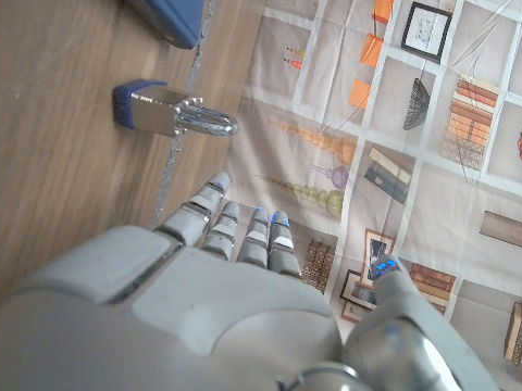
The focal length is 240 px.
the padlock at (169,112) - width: 1.2 inches
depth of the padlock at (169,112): 6.3 inches
